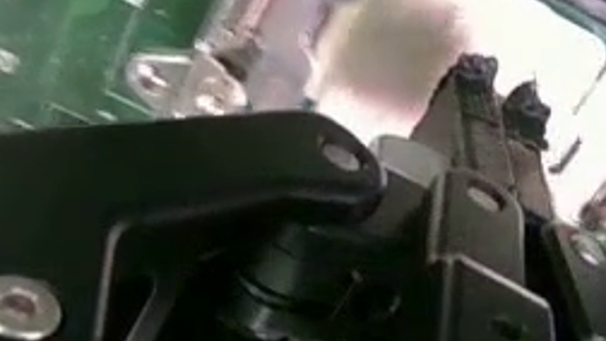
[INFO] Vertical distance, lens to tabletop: 15.3 cm
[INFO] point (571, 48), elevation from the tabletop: 0.0 cm
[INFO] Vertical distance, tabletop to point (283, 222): 6.6 cm
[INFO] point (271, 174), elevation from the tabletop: 6.6 cm
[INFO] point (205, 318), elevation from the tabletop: 7.0 cm
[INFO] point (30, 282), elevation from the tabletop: 9.4 cm
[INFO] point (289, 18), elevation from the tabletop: 0.0 cm
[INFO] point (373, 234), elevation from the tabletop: 6.1 cm
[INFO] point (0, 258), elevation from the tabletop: 9.3 cm
